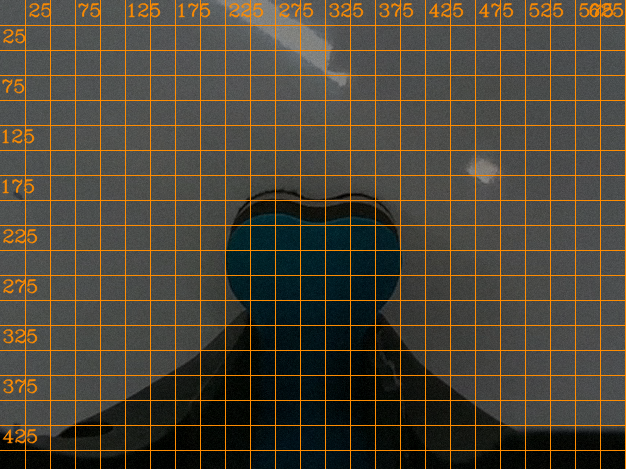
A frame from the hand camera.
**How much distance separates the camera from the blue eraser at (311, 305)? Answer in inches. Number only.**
5

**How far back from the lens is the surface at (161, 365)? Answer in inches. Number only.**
6

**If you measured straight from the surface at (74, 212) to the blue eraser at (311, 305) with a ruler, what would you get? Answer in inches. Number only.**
3

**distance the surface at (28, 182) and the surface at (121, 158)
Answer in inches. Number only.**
1

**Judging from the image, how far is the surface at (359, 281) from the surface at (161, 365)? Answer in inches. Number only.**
3

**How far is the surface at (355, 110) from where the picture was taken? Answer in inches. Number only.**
5

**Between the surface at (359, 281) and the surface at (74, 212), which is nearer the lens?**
surface at (359, 281)

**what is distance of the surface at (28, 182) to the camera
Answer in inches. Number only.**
6

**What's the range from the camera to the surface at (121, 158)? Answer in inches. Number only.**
6

